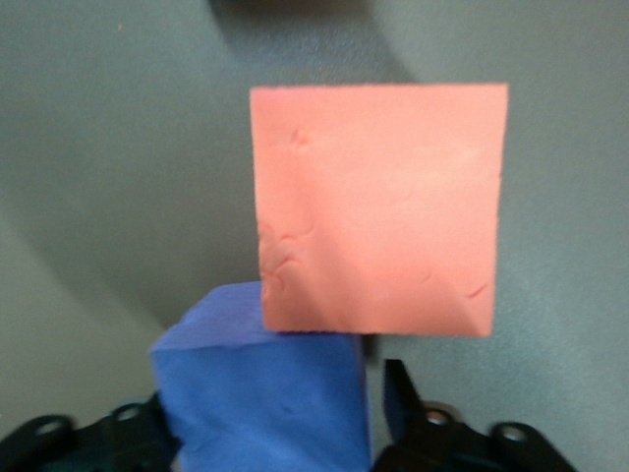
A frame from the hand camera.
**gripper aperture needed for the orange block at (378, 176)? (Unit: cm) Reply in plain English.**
In reality, the orange block at (378, 176) is 5.8 centimetres wide.

